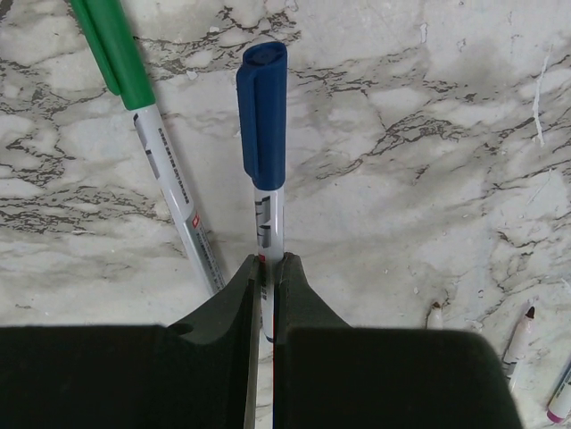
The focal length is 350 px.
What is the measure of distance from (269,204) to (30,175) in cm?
10.0

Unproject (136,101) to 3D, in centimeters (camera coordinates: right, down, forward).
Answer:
(-5.3, -4.1, 12.1)

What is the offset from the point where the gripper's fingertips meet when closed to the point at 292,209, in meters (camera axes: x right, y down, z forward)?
(0.009, -0.023, 0.008)

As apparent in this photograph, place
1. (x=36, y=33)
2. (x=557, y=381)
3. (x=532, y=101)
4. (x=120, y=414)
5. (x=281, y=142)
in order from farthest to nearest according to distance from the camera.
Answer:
(x=557, y=381) > (x=532, y=101) > (x=36, y=33) > (x=281, y=142) > (x=120, y=414)

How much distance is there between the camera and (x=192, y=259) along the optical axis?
0.152 meters

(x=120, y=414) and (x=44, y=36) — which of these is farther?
(x=44, y=36)

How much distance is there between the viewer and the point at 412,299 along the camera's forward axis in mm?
190

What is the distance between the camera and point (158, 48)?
0.405 feet

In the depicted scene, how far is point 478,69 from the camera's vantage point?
142 millimetres

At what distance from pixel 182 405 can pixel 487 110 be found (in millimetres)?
164

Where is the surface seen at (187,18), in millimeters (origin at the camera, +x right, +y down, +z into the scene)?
(-35, -70, 121)

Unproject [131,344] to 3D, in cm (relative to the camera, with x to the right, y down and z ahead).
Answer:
(-1.5, 1.2, 3.3)

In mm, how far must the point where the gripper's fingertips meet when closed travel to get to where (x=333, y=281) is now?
43

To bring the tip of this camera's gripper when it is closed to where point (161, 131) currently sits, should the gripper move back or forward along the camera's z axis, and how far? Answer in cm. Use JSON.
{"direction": "back", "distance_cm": 2.1}

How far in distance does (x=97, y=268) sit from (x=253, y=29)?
0.396 ft

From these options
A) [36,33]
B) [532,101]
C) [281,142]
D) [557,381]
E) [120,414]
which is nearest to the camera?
[120,414]

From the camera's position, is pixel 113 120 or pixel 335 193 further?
pixel 335 193

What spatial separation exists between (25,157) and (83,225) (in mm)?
33

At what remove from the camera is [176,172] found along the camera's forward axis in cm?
13.5

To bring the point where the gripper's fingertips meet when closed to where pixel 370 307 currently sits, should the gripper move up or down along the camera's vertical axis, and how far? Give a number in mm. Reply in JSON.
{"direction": "down", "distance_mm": 29}

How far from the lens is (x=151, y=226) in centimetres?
15.2

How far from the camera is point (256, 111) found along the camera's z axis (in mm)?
83

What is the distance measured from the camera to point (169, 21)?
0.395ft

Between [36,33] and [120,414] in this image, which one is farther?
[36,33]

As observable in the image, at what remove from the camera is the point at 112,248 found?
15.4 centimetres

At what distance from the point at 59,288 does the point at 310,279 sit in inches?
4.61

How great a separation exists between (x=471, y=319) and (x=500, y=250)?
46mm
